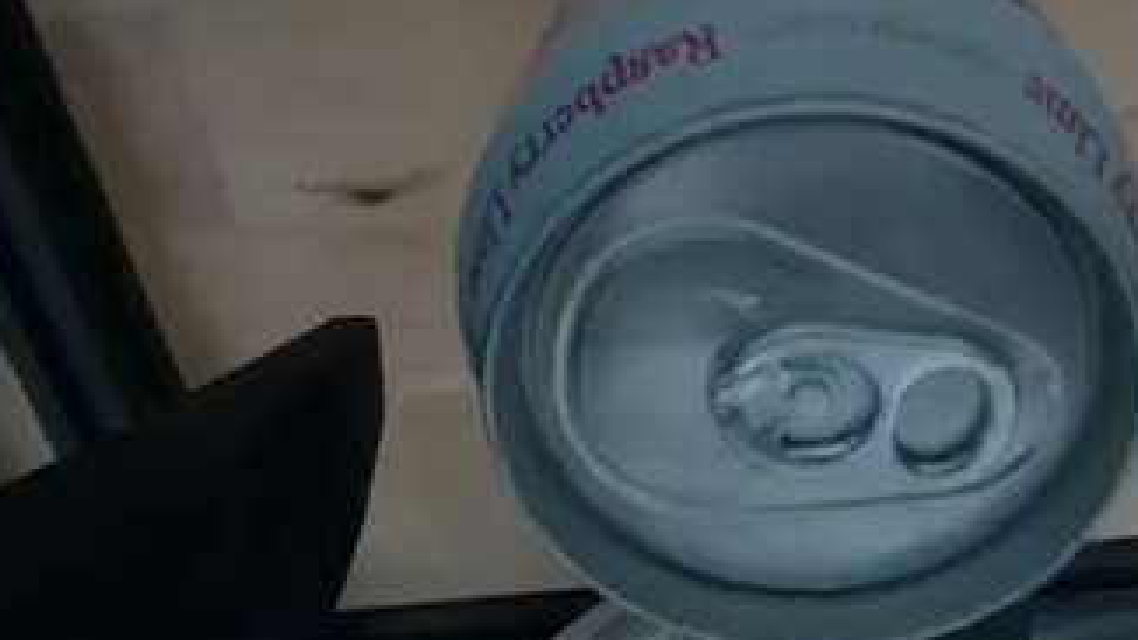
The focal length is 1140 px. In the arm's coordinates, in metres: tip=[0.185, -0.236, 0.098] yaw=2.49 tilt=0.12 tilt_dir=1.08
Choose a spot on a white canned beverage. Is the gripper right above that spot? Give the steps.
White canned beverage: at (810, 229)
Where the gripper would land: (795, 383)
Error right in the picture ≈ -0.002 m
Error up in the picture ≈ 0.027 m
Picture right, in the arm's axes = (cos(yaw), sin(yaw)) = (cos(2.49), sin(2.49)) = (-0.795, 0.606)
Picture up, in the arm's axes = (-sin(yaw), cos(yaw)) = (-0.606, -0.795)
Move = error right × picture right + error up × picture up = -0.002 × (-0.795, 0.606) + 0.027 × (-0.606, -0.795) = (-0.015, -0.023) m
Target = tip + move = (0.185, -0.236) + (-0.015, -0.023) = (0.170, -0.259) m
Length of the move = √((-0.015)² + (-0.023)²) = 0.027 m
Lined up (within 0.02 m)? 0.027 ≥ 0.02, so no
